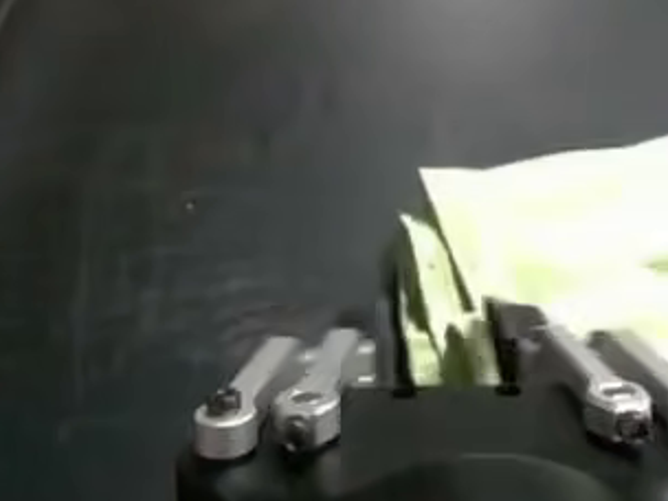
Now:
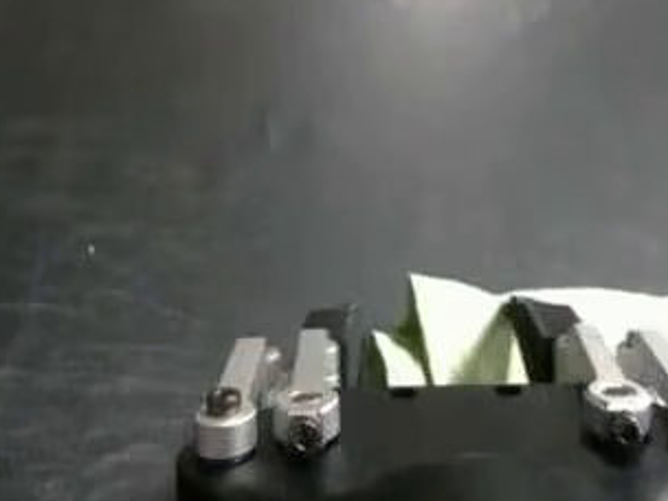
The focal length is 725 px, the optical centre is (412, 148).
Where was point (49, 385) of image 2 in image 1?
[189, 298]
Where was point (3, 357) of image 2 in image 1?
[154, 286]
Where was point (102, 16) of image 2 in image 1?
[163, 45]
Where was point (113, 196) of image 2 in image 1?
[203, 170]
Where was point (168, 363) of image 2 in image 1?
[267, 270]
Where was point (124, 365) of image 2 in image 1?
[237, 277]
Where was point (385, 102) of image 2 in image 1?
[397, 56]
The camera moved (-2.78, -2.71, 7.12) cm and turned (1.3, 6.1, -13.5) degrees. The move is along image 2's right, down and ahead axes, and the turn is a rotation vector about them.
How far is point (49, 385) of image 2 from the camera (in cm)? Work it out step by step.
In image 1: (189, 298)
Lens distortion: small
Without the rotation = (189, 298) rotated by (-1.3, -6.1, 13.5) degrees = (68, 254)
Disparity in y = 254 - 385 = -131 px
Pixels from centre = 254 - 148 = 106 px
Depth = (focal length * move down - pixels from centre * move ahead) / disparity = (725 * (-2.71) - 106 * 7.12) / (-131) = (-1964.75 - 754.72) / (-131) = -2719.47 / (-131) = 20.8 cm
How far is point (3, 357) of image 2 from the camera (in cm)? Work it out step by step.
In image 1: (154, 286)
Lens distortion: small
Without the rotation = (154, 286) rotated by (-1.3, -6.1, 13.5) degrees = (34, 233)
Disparity in y = 233 - 357 = -124 px
Pixels from centre = 233 - 148 = 85 px
Depth = (focal length * move down - pixels from centre * move ahead) / disparity = (725 * (-2.71) - 85 * 7.12) / (-124) = (-1964.75 - 605.2) / (-124) = -2569.95 / (-124) = 20.7 cm
